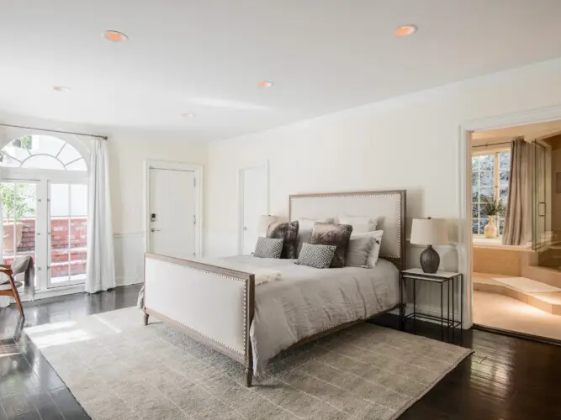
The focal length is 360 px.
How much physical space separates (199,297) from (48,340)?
1648mm

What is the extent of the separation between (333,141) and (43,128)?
4019 millimetres

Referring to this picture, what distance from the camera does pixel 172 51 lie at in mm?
2906

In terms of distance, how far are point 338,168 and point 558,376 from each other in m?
3.05

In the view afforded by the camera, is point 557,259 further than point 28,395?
Yes

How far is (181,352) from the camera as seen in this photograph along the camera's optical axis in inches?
121

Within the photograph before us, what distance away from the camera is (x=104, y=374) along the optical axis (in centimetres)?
269

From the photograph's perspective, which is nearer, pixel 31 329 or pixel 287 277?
pixel 287 277

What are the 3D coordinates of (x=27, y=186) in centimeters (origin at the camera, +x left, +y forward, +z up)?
(347, 501, 32)

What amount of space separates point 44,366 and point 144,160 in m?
3.89

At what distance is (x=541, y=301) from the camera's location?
4.20 m

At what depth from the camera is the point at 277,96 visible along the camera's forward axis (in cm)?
404

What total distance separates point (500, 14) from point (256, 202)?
430 cm

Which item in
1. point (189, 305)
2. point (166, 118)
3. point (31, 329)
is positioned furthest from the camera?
point (166, 118)

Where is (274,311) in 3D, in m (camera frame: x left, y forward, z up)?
(0.04, 2.61, -0.73)

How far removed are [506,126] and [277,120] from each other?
9.34ft

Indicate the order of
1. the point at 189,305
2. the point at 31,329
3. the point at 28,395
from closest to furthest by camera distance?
the point at 28,395 < the point at 189,305 < the point at 31,329

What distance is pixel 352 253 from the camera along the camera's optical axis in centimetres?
377

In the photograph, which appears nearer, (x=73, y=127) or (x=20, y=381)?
(x=20, y=381)

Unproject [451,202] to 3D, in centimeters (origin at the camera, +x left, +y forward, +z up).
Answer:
(-176, 367, 8)

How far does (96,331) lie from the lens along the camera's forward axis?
3.65m

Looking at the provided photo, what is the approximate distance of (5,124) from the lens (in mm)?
4769

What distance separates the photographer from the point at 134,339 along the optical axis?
339 cm
